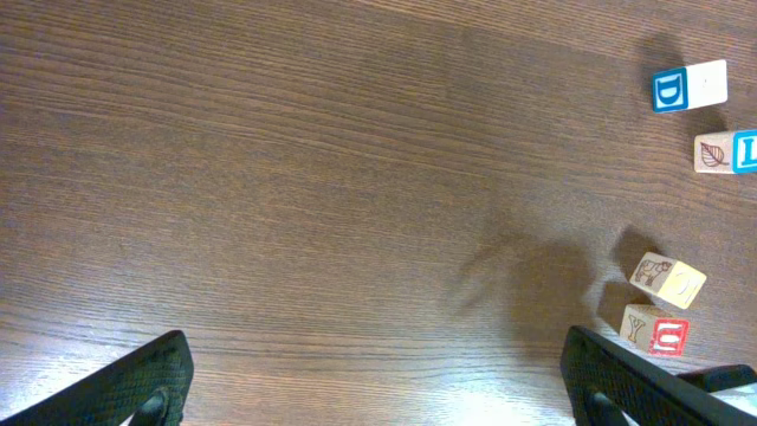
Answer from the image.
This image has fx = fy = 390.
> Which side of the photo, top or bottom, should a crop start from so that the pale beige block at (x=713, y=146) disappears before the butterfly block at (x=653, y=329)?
top
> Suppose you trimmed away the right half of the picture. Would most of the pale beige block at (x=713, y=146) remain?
no
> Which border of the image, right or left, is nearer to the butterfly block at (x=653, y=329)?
right
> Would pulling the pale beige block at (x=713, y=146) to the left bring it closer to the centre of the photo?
yes
